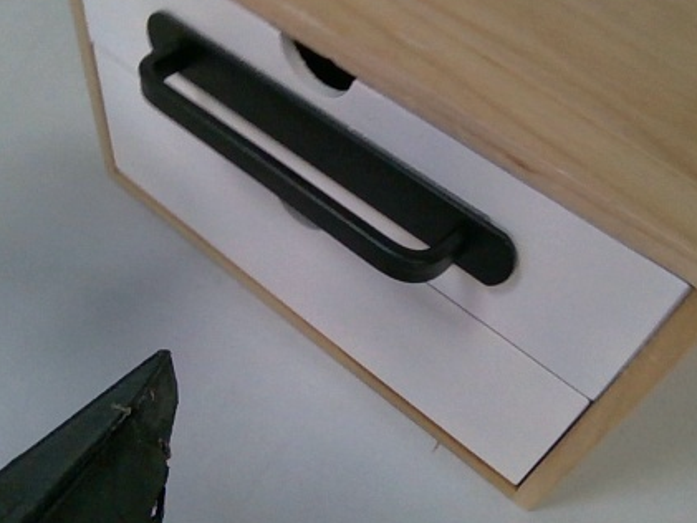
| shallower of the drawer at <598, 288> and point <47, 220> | the drawer at <598, 288> |
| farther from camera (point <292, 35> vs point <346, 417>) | point <346, 417> |
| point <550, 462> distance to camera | 31.6 centimetres |
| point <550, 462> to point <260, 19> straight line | 24.2 centimetres |
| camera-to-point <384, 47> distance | 24.6 centimetres |
